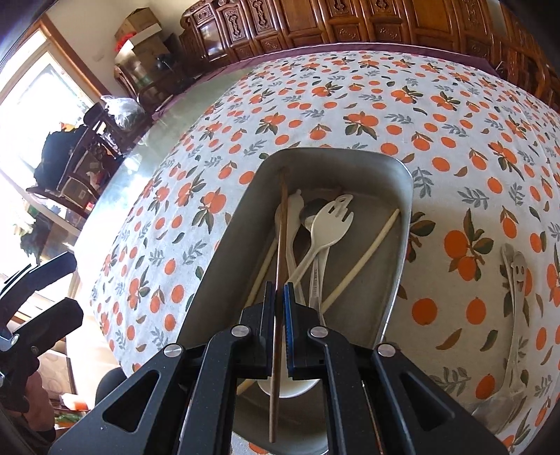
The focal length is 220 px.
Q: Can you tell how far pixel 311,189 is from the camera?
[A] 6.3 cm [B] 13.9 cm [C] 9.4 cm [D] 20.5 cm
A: D
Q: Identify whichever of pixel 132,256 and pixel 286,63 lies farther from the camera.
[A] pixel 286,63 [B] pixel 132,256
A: A
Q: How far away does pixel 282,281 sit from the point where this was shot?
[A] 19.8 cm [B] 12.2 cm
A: B
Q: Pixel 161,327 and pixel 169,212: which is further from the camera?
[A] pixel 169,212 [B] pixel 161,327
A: A
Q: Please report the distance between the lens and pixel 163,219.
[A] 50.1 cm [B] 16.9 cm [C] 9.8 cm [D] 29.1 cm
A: D
